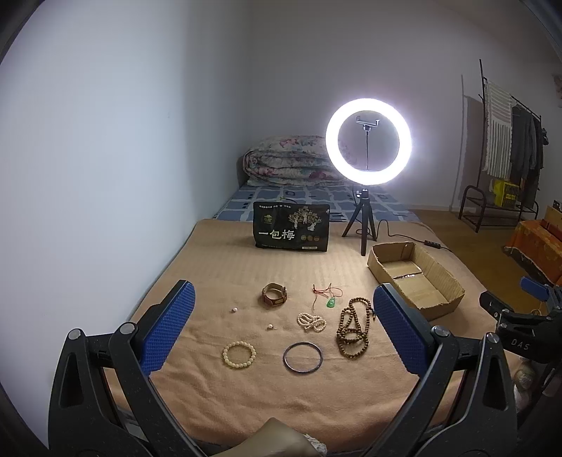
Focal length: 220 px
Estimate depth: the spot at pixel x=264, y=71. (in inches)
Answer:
57.7
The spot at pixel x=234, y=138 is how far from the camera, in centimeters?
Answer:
124.1
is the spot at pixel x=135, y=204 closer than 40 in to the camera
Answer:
Yes
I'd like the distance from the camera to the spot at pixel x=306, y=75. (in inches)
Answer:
57.9
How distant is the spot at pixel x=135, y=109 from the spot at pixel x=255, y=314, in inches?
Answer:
22.2
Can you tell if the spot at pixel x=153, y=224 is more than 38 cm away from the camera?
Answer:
Yes
